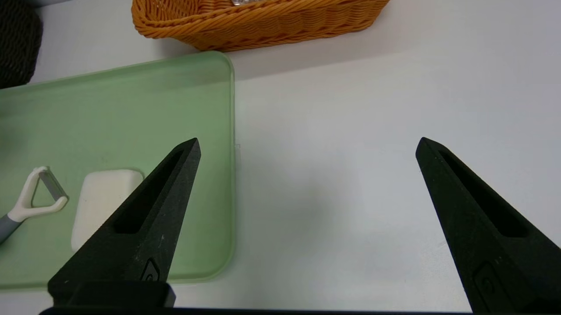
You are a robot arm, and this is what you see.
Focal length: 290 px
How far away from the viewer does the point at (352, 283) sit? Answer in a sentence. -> The camera is separated from the point at (352, 283) by 0.256 m.
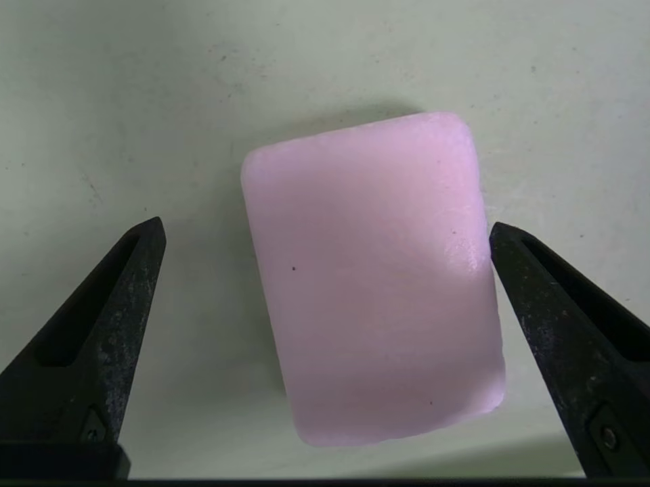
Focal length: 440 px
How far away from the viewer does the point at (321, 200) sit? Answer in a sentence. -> The camera is separated from the point at (321, 200) by 0.110 m.
